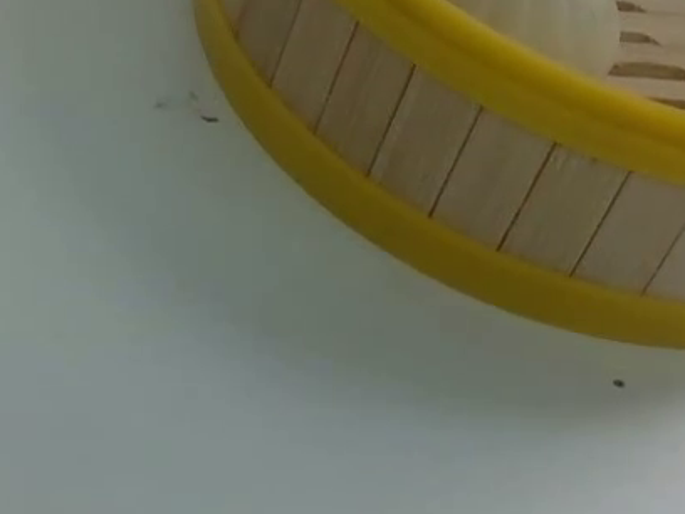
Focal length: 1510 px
Compute the depth of the spot at x=262, y=395 in camera coordinates. I need it in centimetres. Format: JSON
Answer:
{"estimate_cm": 33.0}
For the log: distance between the spot at x=465, y=200 and the spot at x=522, y=133 (centimetres)? Format: JSON
Answer:
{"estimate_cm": 2.6}
is the spot at x=7, y=304 nearer to camera compared to the spot at x=229, y=52
Format: JSON
Answer:
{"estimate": true}
